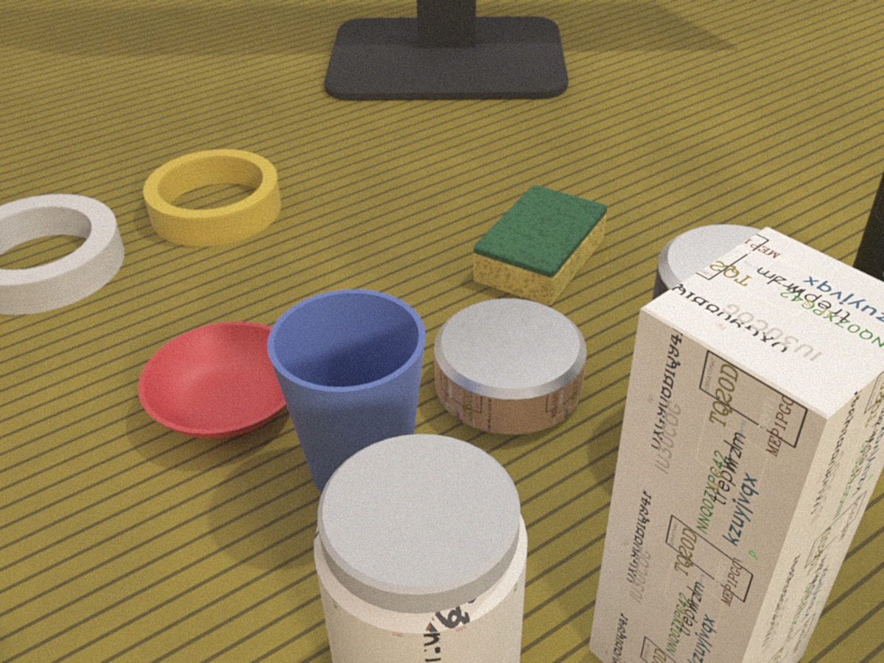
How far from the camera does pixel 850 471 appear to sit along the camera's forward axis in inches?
11.66

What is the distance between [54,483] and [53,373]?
0.091 meters

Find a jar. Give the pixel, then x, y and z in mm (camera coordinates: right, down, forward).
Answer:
[421, 555], at (-7, 77, 318)

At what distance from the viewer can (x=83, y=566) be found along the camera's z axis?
45.0 centimetres

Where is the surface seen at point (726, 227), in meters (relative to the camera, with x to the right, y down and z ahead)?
(0.143, -0.052, 0.467)

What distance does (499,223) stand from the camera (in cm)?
61.9

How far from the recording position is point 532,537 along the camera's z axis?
458 mm

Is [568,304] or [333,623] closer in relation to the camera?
[333,623]

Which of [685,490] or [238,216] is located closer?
[685,490]

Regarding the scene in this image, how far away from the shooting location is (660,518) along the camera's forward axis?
0.326 metres

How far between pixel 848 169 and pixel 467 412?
40.6cm

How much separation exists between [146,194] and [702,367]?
1.628 ft

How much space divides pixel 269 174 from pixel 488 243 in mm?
187

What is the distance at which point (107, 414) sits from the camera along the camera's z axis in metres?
0.530

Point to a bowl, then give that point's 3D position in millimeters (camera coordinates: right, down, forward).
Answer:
(213, 381), at (-133, 29, 543)

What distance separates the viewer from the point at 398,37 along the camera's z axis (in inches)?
35.68

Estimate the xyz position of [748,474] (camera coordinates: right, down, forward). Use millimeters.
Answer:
(93, 43, 282)

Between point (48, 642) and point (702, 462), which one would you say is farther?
point (48, 642)

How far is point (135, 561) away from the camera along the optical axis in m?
0.451
